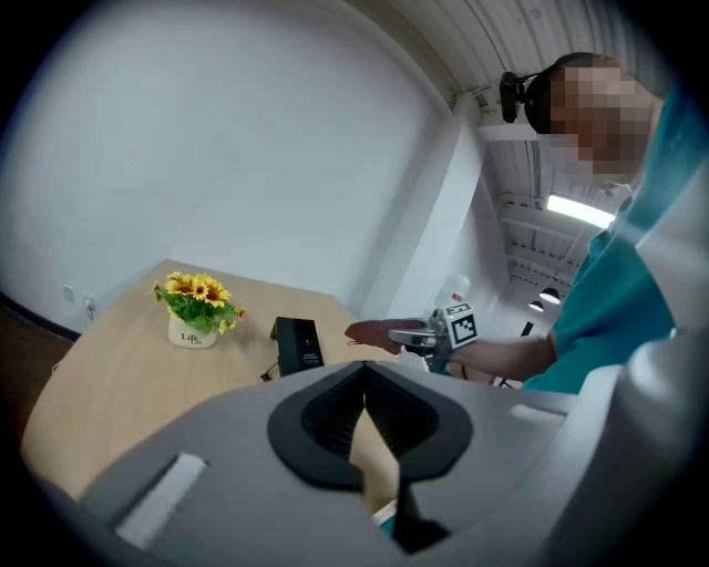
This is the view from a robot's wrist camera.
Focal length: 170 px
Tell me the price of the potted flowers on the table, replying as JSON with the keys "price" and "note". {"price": null, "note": "The price can't be told from the photo."}
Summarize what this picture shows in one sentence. A wide-angle view over a gripper shows a wooden table with a pot of yellow flowers and a black box-like object, beside a person in a teal shirt wearing a device on their hand.
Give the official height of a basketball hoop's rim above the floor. 10 feet (about 3.05 m)
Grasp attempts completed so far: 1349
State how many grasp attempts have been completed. 1349 grasp attempts
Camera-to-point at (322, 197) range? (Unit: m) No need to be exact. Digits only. 0.86
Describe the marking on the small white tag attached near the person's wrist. A black-and-white square fiducial-style pattern
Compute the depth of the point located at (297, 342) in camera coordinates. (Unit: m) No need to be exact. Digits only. 0.41
